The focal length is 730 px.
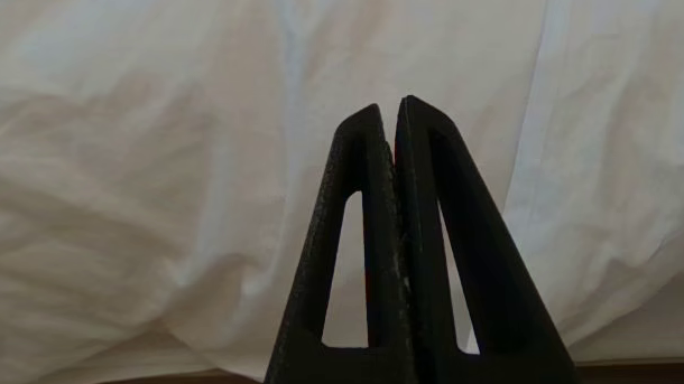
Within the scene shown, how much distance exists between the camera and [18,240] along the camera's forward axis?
40.4cm

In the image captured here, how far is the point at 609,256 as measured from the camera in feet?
1.095

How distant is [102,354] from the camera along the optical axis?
20.61 inches

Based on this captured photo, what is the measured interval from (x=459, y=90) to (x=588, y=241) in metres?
0.092

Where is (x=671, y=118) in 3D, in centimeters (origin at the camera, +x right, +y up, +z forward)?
(14.9, 3.4, 33.1)

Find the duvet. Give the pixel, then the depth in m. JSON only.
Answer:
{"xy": [55, 83], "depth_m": 0.376}

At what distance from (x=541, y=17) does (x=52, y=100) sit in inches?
9.93

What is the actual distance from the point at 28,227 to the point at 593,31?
1.021 ft

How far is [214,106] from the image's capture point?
37.4 cm

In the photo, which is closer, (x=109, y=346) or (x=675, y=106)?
(x=675, y=106)

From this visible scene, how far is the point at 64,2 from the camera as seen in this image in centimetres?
39.6

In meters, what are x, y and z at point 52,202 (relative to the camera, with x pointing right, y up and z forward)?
(-0.155, -0.005, 0.389)

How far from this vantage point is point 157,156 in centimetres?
38.2

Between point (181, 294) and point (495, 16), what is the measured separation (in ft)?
0.751

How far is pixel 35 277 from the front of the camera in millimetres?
420

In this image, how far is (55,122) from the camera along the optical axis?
0.378 meters

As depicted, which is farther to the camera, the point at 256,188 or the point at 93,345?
the point at 93,345
